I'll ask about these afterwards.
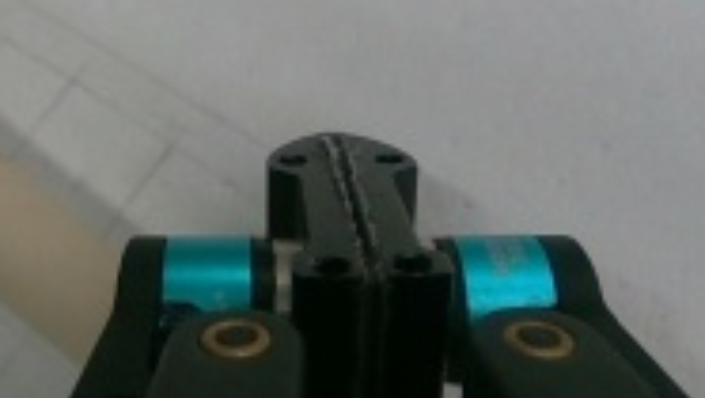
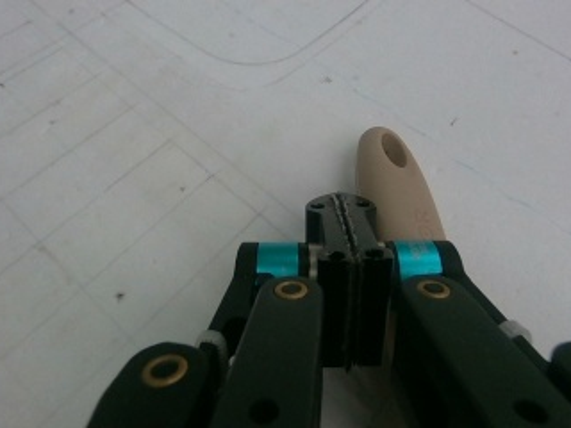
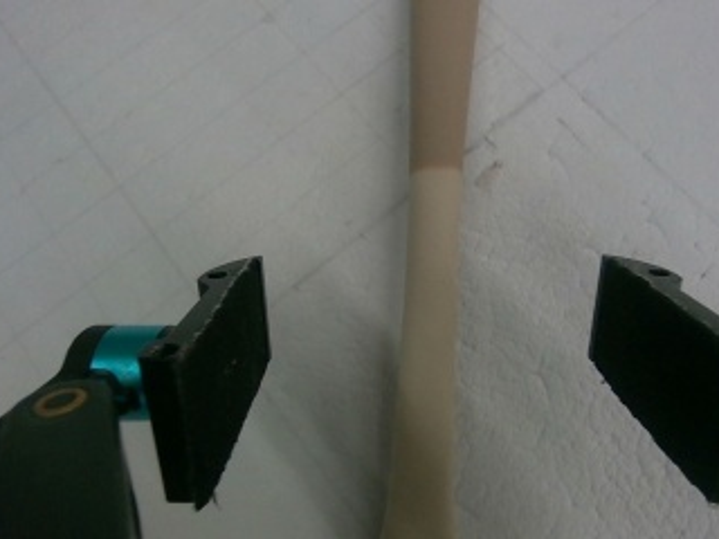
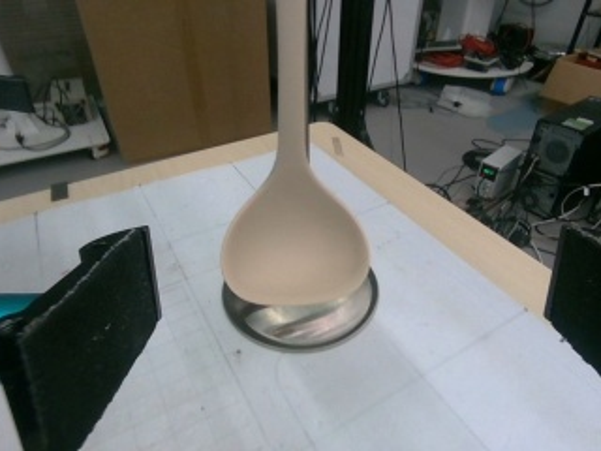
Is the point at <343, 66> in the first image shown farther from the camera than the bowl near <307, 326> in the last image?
No.
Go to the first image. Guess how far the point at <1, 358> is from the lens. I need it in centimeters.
~10.9 centimetres.
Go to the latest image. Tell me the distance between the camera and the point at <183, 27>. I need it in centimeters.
~167.3 centimetres.
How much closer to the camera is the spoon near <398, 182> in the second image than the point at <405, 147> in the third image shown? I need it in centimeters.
5.3 centimetres.
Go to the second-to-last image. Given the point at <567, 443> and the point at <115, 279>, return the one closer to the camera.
The point at <567, 443>.
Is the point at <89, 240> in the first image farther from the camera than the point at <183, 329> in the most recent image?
No.
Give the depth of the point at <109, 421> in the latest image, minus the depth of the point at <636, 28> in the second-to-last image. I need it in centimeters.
14.3 centimetres.
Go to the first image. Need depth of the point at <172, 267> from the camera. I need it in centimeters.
~7.9 centimetres.
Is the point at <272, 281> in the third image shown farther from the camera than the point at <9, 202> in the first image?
Yes.
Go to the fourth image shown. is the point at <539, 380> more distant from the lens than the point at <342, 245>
Yes.
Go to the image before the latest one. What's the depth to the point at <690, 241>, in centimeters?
~13.4 centimetres.
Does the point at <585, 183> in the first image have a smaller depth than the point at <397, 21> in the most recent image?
Yes.
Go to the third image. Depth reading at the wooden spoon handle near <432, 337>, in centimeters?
~13.1 centimetres.
